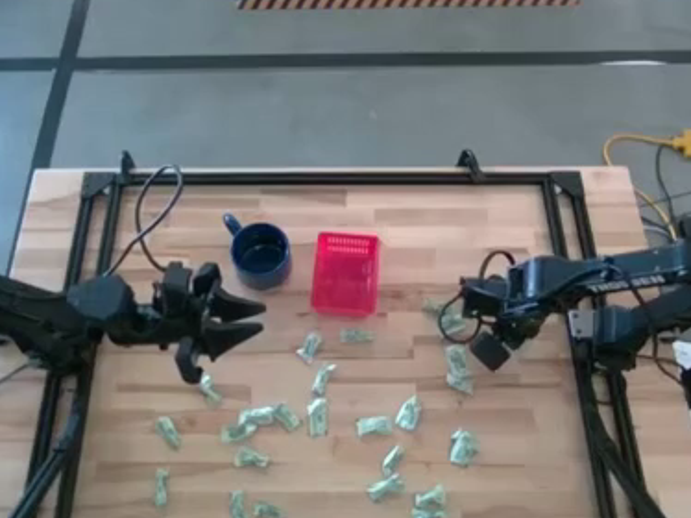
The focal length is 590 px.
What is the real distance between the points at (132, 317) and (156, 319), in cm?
3.2
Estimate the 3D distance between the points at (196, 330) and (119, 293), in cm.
10.6
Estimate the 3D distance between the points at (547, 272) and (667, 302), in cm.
17.4
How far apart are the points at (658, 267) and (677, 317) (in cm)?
13.2
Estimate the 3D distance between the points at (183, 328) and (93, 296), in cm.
12.0
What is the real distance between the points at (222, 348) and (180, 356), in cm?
7.9
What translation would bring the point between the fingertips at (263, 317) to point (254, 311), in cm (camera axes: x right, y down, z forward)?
-1.4, -0.6, 1.6
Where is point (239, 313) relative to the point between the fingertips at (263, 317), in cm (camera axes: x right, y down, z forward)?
-3.5, -0.3, 2.4
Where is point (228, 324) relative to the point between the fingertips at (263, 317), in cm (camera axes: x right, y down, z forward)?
-4.4, 0.8, -2.2
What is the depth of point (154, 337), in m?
0.778
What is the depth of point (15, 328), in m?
0.862
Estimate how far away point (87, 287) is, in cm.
72.4
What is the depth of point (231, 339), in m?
0.772
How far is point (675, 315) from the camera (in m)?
0.793
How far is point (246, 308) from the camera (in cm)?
80.0
